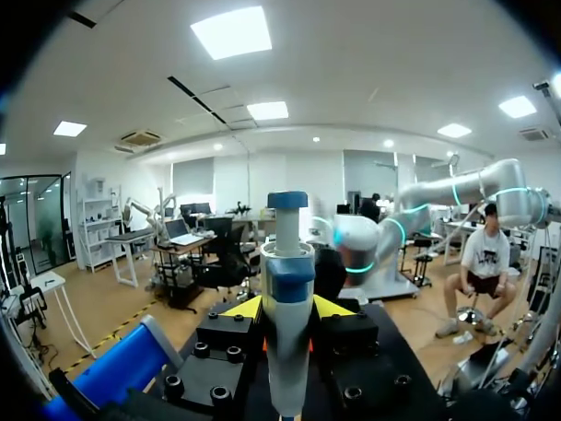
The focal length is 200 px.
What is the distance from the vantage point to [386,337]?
17.75 inches

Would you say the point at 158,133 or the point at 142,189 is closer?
the point at 158,133

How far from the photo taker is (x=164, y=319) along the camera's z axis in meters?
1.566

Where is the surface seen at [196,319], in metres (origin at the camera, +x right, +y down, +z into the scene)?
(-0.875, 1.100, 1.653)

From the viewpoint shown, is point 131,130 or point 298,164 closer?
point 131,130

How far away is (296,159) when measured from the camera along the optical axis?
518.4 cm

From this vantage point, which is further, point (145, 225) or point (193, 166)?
point (193, 166)

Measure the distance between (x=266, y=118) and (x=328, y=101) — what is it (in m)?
1.105

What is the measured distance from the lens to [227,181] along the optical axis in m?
5.431

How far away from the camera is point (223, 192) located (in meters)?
5.460

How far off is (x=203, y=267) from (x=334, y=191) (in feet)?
14.140

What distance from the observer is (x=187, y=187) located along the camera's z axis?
5.604 metres

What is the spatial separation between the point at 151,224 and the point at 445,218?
5798 millimetres

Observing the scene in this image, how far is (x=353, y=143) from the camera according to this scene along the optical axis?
174.95 inches

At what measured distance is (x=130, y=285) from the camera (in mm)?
2226

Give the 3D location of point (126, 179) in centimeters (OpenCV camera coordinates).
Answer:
(-407.5, -91.2, 396.2)

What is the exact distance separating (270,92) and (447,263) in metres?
4.158

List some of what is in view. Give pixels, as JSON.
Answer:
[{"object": "pipette", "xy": [287, 335]}]
